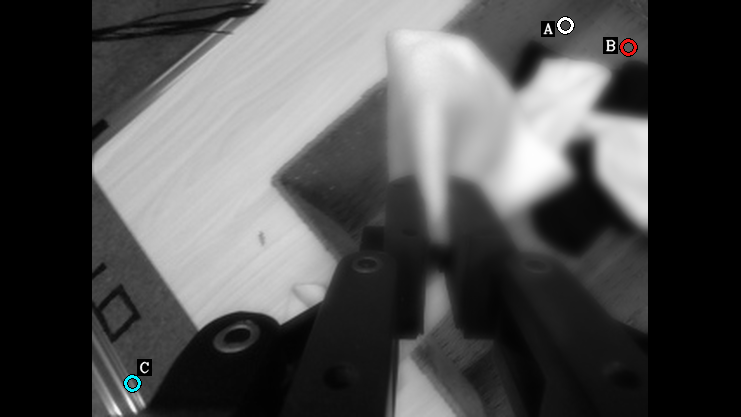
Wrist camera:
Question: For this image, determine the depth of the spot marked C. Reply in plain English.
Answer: The picture puts the spot marked C at a depth of 1106 millimeters.

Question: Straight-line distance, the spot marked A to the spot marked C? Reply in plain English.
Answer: The distance of the spot marked A from the spot marked C is about 1317 millimeters.

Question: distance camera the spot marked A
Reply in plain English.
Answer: From where the picture was taken, the spot marked A is about 377 millimeters away.

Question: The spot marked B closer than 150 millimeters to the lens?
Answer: No

